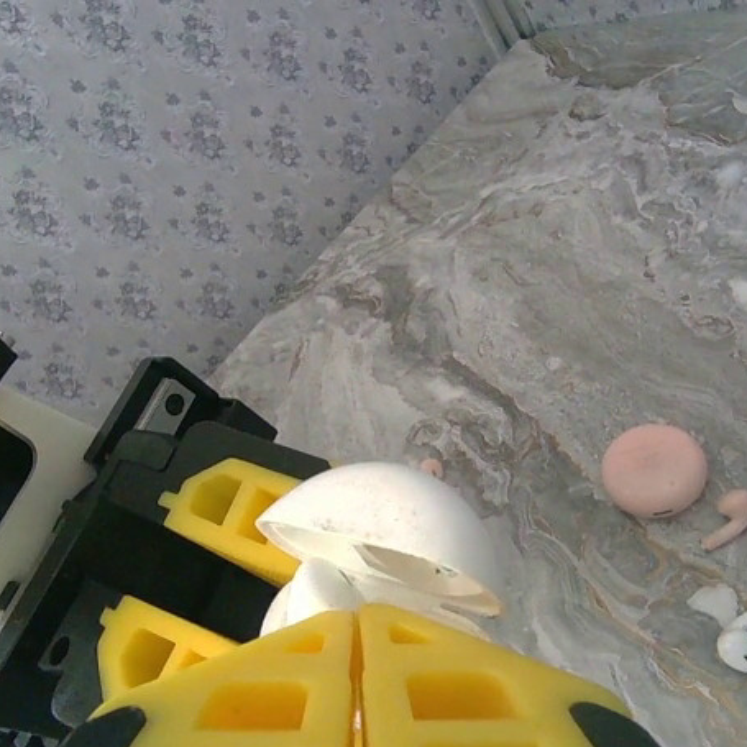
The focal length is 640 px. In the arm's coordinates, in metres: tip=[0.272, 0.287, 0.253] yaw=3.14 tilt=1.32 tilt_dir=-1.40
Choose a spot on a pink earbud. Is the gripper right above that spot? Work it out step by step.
Pink earbud: pixel (739, 511)
Where the gripper would land: below the image
Gap right in the image ≈ 0.061 m
Gap up in the image ≈ 0.129 m
Image right, in the arm's axes = (cos(yaw), sin(yaw)) = (cos(3.14), sin(3.14)) = (-1.000, 0.002)
Image up, in the arm's axes = (-sin(yaw), cos(yaw)) = (-0.002, -1.000)
Move = gap right × image right + gap up × image up = 0.061 × (-1.000, 0.002) + 0.129 × (-0.002, -1.000) = (-0.061, -0.129) m
Goal = tip + move = (0.272, 0.287) + (-0.061, -0.129) = (0.211, 0.158) m
Distance to move = √((-0.061)² + (-0.129)²) = 0.143 m
Lined up (within 0.02 m)? 0.143 ≥ 0.02, so no
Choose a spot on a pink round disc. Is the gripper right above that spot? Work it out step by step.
Pink round disc: pixel (655, 472)
Where the gripper would land: below the image
Gap right in the image ≈ 0.037 m
Gap up in the image ≈ 0.157 m
Image right, in the arm's axes = (cos(yaw), sin(yaw)) = (cos(3.14), sin(3.14)) = (-1.000, 0.002)
Image up, in the arm's axes = (-sin(yaw), cos(yaw)) = (-0.002, -1.000)
Move = gap right × image right + gap up × image up = 0.037 × (-1.000, 0.002) + 0.157 × (-0.002, -1.000) = (-0.037, -0.157) m
Goal = tip + move = (0.272, 0.287) + (-0.037, -0.157) = (0.235, 0.130) m
Distance to move = √((-0.037)² + (-0.157)²) = 0.161 m
Lined up (within 0.02 m)? 0.161 ≥ 0.02, so no
